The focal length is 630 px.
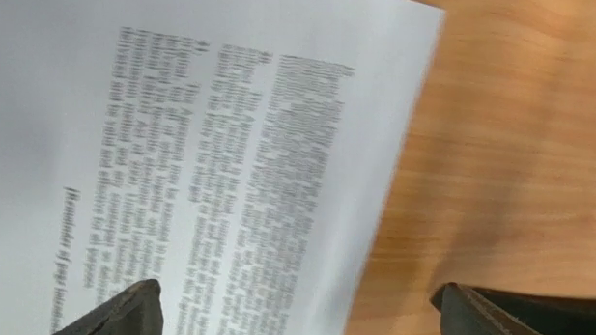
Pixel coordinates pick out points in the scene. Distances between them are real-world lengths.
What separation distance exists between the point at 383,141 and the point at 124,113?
0.101 metres

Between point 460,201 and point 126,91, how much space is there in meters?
0.162

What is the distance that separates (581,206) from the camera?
0.341 meters

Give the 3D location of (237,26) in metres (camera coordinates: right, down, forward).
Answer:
(-0.018, -0.040, 0.186)

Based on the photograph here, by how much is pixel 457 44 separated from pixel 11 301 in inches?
6.98

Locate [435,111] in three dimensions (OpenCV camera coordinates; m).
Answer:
(0.054, -0.021, 0.247)

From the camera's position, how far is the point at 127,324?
114 mm

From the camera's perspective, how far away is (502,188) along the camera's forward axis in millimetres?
293

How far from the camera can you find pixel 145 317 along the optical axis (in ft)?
0.419

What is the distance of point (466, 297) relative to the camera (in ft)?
0.413

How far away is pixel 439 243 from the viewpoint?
0.920 ft

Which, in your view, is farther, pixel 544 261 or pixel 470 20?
pixel 544 261

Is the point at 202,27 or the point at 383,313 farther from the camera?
the point at 383,313

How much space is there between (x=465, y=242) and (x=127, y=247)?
0.165m

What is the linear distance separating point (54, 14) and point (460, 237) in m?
0.200

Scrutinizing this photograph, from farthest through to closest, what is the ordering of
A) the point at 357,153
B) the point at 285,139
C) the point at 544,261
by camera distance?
the point at 544,261 > the point at 357,153 > the point at 285,139

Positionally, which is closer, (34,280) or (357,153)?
(34,280)

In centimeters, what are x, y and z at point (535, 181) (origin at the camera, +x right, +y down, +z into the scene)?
(11.7, 0.7, 30.7)

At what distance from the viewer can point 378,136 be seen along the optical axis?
23.4 centimetres

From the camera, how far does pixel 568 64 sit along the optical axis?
0.286 meters

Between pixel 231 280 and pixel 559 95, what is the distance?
178mm

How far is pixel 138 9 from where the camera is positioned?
0.550 ft

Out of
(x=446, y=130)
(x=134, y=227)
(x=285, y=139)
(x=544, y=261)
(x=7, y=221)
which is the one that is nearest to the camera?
(x=7, y=221)
